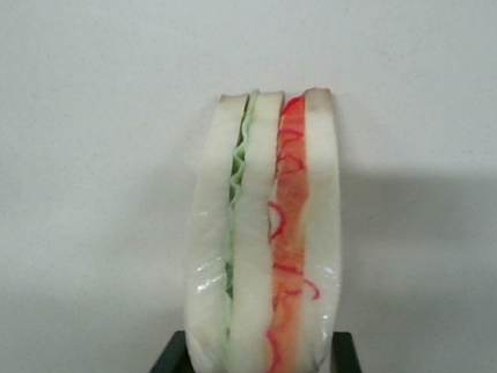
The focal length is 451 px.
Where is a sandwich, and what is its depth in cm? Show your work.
Location: (263, 260)
Edges: (187, 284), (339, 284)
Size in the image = 339 - 187 = 152 px
True size ~ 4.6 cm
Depth = focal length * true size / size in the image = 451 * 4.6 / 152 = 13.6 cm
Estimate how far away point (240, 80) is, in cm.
18.9
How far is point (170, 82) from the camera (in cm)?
18.8
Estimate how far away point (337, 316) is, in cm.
21.5
